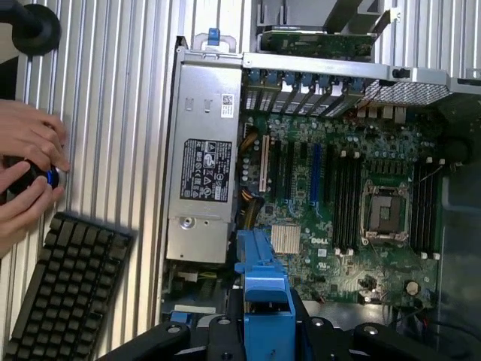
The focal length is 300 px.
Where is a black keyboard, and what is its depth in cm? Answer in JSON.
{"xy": [64, 290], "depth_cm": 43.6}
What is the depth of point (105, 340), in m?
0.469
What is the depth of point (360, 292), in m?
0.460
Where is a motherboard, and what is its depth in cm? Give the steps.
Location: (337, 203)
Edges: (335, 300), (343, 119)
Size in the image = √((343 - 335)² + (300 - 119)²) = 181 px
True size ≈ 28.5 cm
Depth = focal length × true size / size in the image = 300 × 28.5 / 181 = 47.2 cm
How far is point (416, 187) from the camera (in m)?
0.467
